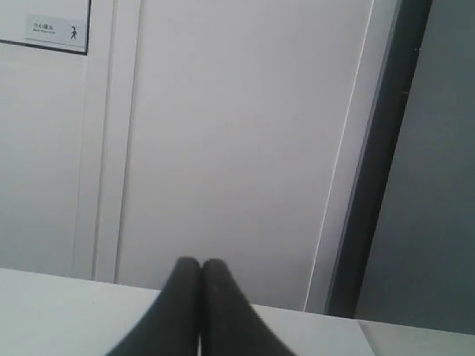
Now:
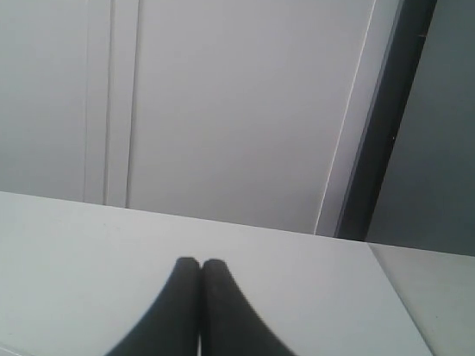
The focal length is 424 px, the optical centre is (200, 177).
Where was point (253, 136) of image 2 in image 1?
[243, 205]
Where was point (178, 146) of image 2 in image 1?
[168, 214]
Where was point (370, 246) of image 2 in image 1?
[359, 323]
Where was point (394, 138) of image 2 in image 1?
[379, 208]
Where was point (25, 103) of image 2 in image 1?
[19, 173]
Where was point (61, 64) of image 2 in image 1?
[57, 135]
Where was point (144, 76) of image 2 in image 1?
[137, 147]
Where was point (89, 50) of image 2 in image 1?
[84, 123]
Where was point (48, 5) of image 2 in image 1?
[47, 82]
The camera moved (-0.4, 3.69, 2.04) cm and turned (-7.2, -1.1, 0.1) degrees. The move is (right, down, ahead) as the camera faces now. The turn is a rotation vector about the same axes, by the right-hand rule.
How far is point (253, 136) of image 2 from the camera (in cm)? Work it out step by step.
In image 1: (243, 205)
Lens distortion: small
Without the rotation = (243, 205) rotated by (7.2, 1.1, -0.1) degrees = (251, 152)
Shift in y = 152 - 136 = 16 px
Pixels from centre = 152 - 177 = -25 px
Depth = (focal length * move down - pixels from centre * move ahead) / shift = (424 * 3.69 - (-25) * 2.04) / 16 = (1564.56 - (-51)) / 16 = 1615.56 / 16 = 101.0 cm
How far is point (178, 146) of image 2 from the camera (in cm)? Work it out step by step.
In image 1: (168, 214)
Lens distortion: small
Without the rotation = (168, 214) rotated by (7.2, 1.1, -0.1) degrees = (176, 161)
Shift in y = 161 - 146 = 15 px
Pixels from centre = 161 - 177 = -16 px
Depth = (focal length * move down - pixels from centre * move ahead) / shift = (424 * 3.69 - (-16) * 2.04) / 15 = (1564.56 - (-32.64)) / 15 = 1597.2 / 15 = 106.5 cm
